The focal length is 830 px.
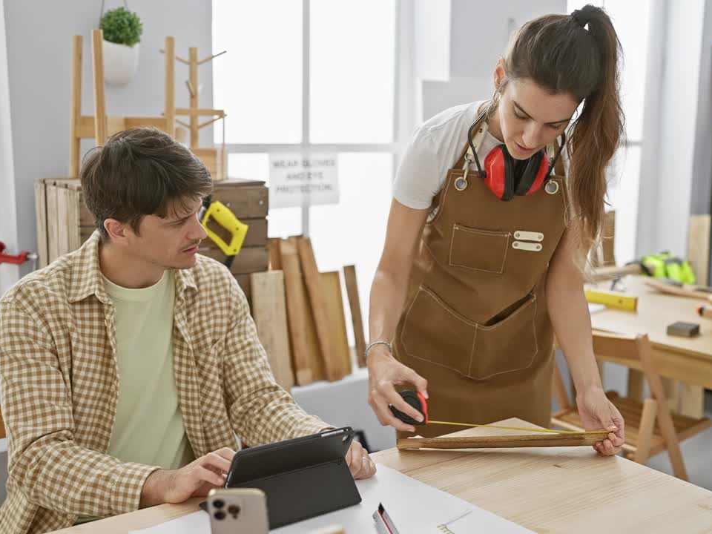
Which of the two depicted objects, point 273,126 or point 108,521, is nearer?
point 108,521

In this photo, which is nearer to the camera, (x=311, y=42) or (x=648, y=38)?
(x=311, y=42)

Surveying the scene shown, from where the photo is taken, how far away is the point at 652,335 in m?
2.81

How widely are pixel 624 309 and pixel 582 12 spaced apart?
192 cm

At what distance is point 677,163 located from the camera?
14.8ft

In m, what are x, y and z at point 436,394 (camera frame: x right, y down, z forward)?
(0.19, 0.30, 1.92)

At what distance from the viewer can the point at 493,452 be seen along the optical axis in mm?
1513

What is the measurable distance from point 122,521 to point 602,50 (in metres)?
1.15

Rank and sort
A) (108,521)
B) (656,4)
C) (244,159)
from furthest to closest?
(656,4) → (244,159) → (108,521)

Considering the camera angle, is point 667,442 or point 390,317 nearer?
point 390,317

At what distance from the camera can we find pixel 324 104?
3.45 m

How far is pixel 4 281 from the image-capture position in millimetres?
2671

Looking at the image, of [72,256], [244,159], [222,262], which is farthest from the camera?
[244,159]

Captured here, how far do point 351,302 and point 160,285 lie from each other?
1634mm

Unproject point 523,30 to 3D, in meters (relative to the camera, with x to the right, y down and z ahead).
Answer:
(0.31, -0.43, 1.50)

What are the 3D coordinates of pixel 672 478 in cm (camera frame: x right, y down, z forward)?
(55, 37, 143)

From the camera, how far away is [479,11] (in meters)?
3.56

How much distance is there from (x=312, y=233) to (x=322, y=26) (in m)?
0.85

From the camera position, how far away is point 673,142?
4.53m

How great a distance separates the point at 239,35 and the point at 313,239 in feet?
2.86

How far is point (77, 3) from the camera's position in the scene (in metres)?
2.61

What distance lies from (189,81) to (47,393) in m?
1.50

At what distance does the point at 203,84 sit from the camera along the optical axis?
2.99m
